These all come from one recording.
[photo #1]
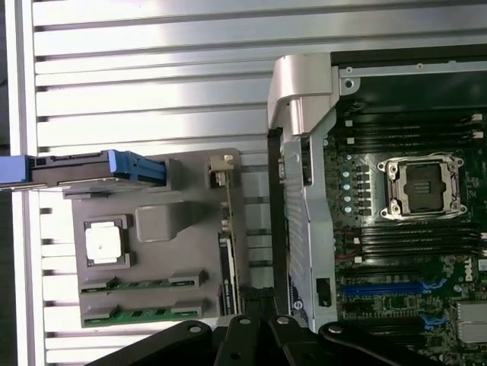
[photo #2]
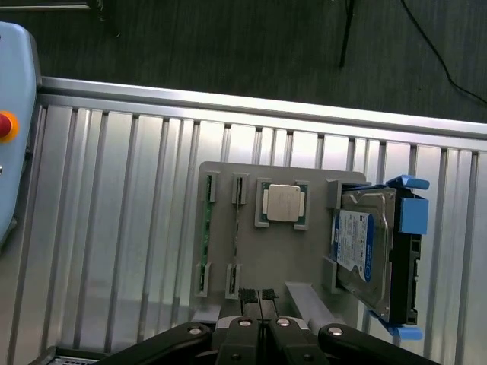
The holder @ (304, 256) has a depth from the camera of 367 mm.
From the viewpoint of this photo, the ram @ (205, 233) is 352 mm away.
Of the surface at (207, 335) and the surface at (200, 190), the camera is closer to the surface at (207, 335).
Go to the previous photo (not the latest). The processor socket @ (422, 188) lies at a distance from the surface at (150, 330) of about 376 mm.
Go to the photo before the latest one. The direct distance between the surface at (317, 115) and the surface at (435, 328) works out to 313 mm.
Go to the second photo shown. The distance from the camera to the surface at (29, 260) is 371 mm.
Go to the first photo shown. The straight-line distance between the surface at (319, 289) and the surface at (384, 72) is 160 mm.
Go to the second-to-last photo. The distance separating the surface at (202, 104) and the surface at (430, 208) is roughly 303 mm.
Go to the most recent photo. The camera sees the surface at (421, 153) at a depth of 380 mm.
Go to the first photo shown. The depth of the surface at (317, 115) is 213 mm.
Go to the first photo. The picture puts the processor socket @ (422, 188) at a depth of 352 mm.
